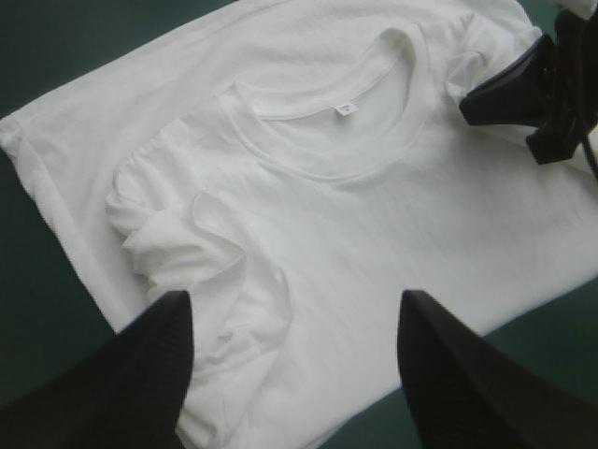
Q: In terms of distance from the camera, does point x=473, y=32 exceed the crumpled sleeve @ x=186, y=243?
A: yes
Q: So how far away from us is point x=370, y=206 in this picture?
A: 35.9cm
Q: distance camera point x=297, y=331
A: 32.4cm
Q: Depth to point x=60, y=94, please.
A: 34.7cm
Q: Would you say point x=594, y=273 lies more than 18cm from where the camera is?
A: yes
